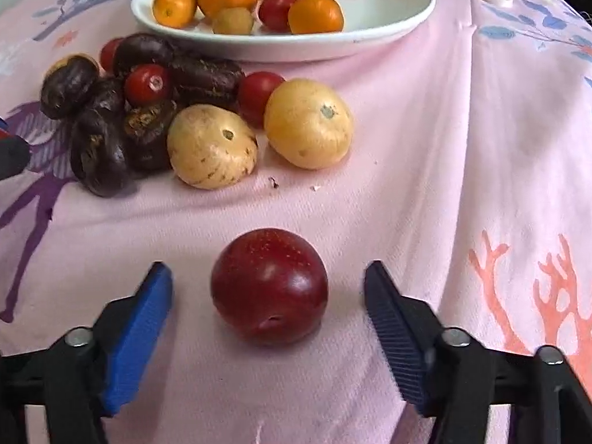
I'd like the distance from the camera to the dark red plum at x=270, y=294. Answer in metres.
Maybe 0.099 m.
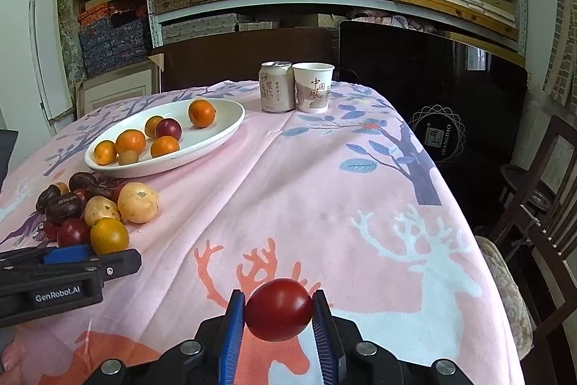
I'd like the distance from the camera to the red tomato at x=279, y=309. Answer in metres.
Maybe 0.107 m.
